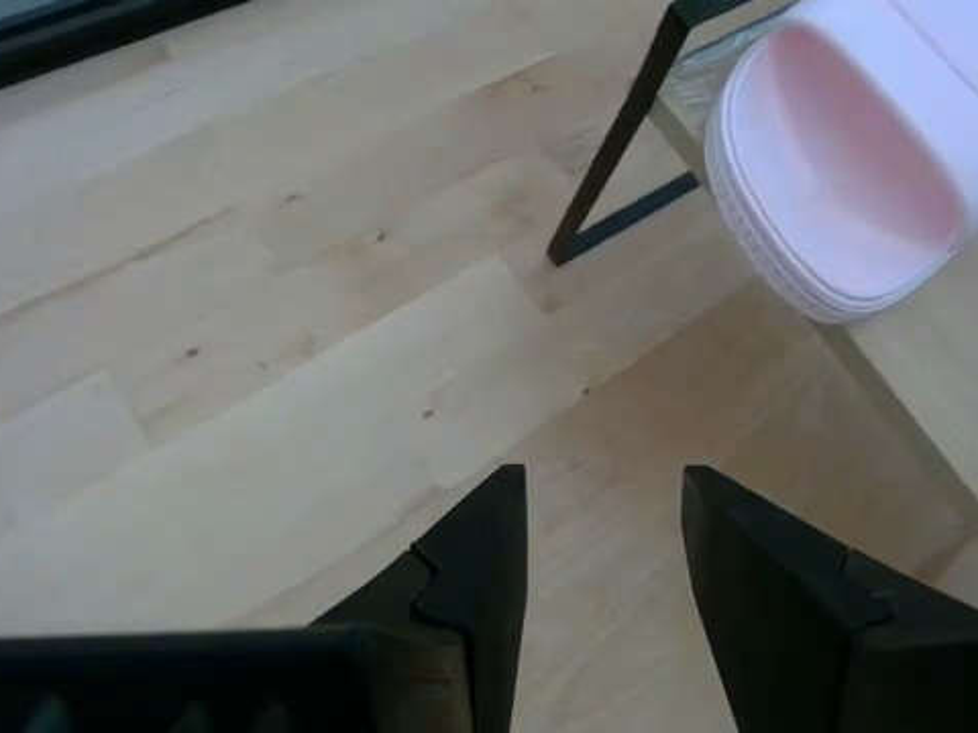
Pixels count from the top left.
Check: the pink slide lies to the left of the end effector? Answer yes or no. no
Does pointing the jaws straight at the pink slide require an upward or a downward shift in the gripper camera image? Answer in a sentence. For pointing at the pink slide, the required shift in the wrist image is up.
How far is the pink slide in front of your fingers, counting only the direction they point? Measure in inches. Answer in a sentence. The gripper's remaining advance to be level with the pink slide is 4.5 in.
